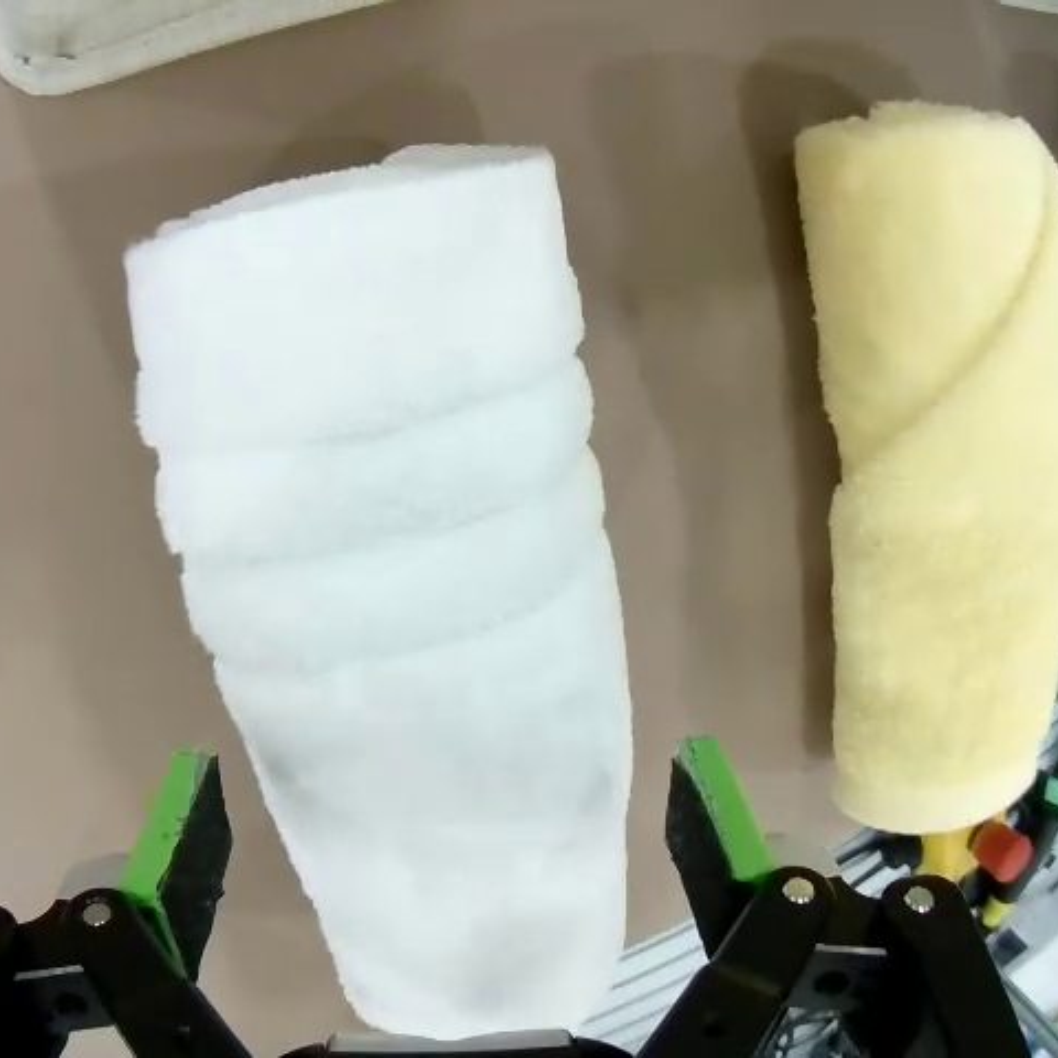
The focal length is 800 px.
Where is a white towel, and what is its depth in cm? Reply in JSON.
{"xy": [395, 554], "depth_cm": 13.1}
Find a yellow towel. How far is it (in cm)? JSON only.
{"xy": [955, 441], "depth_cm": 16.7}
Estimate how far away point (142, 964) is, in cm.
8.4
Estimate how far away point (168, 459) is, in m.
0.133
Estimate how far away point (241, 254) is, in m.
0.113
